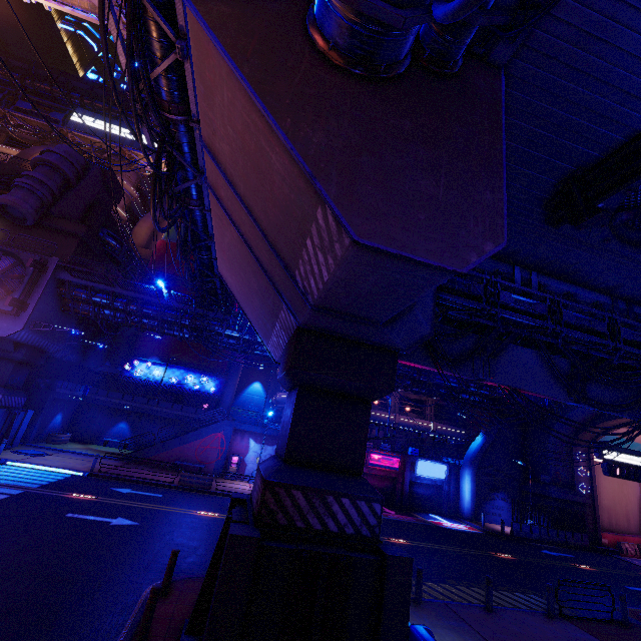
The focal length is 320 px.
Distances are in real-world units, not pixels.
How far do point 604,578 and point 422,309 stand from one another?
24.8m

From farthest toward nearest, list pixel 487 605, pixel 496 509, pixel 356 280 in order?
pixel 496 509 > pixel 487 605 > pixel 356 280

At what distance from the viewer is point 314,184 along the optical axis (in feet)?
14.9

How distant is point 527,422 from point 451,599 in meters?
27.7

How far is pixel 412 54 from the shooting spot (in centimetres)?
589

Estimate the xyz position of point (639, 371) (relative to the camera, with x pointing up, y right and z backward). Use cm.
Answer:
(-241, 1519, -1527)

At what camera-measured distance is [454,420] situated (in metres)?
41.8

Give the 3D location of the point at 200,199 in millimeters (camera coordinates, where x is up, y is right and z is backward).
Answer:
(5781, -5733, -15352)

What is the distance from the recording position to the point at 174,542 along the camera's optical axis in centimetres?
1293

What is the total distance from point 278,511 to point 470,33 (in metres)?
9.92

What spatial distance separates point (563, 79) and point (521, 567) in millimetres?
23909

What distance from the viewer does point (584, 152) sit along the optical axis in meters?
8.18

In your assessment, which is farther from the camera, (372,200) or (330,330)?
(330,330)

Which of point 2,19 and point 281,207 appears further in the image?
point 2,19

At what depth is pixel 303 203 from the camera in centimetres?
518

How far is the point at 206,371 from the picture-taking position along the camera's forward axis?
43.0 meters

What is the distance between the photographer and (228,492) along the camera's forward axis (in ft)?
74.4

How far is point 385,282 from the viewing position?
547cm

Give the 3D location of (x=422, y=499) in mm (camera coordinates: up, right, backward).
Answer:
(-18042, 10259, -32344)

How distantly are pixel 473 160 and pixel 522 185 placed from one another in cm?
537

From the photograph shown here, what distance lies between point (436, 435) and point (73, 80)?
6638 centimetres

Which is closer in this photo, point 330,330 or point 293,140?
point 293,140

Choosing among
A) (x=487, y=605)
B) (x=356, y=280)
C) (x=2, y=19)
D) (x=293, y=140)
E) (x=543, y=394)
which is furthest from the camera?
(x=2, y=19)
